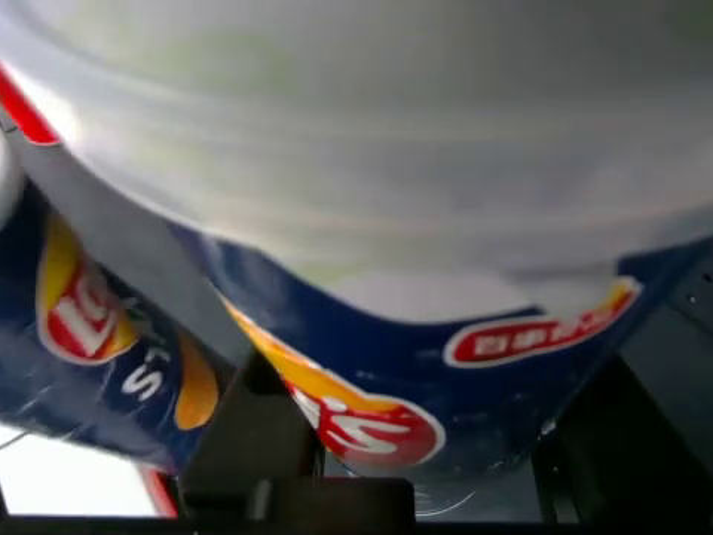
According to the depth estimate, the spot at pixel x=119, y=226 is 397 mm from the camera.
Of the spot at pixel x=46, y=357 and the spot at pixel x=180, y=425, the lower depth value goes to the spot at pixel x=46, y=357.
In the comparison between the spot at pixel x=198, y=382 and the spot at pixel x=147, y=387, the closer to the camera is the spot at pixel x=147, y=387.
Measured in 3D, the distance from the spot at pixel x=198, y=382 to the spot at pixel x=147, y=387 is 30 mm.
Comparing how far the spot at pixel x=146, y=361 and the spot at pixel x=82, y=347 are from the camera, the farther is the spot at pixel x=146, y=361.
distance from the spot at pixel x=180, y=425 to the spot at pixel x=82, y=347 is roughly 74 mm
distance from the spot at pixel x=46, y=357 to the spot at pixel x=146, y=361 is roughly 43 mm
